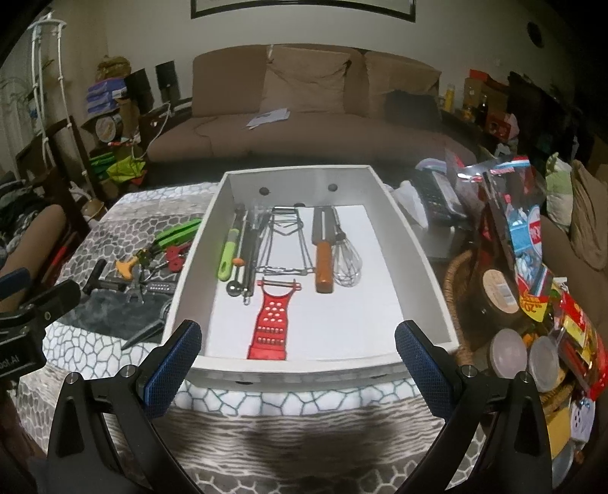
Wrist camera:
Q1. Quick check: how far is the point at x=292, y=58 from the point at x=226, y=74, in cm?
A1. 45

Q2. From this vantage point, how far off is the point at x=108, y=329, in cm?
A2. 30

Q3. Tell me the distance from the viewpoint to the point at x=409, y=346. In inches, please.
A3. 4

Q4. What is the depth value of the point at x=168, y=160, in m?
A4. 1.02

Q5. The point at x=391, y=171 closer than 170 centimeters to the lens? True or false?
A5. true

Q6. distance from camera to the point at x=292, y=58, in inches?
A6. 42

